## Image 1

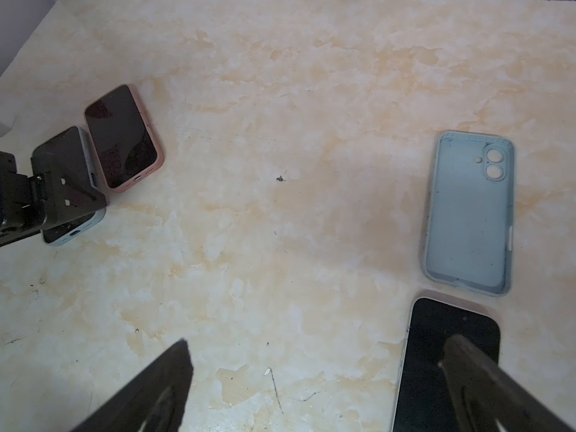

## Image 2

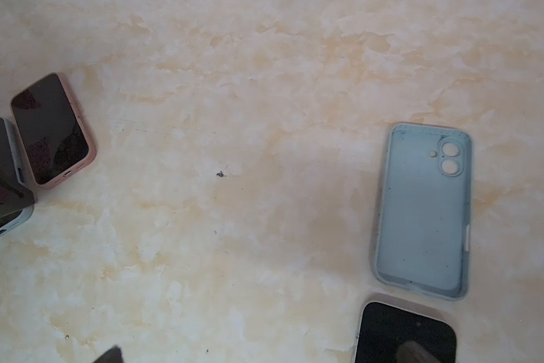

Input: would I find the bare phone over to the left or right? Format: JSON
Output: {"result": "right"}
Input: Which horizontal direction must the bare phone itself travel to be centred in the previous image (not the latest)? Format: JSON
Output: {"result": "left"}
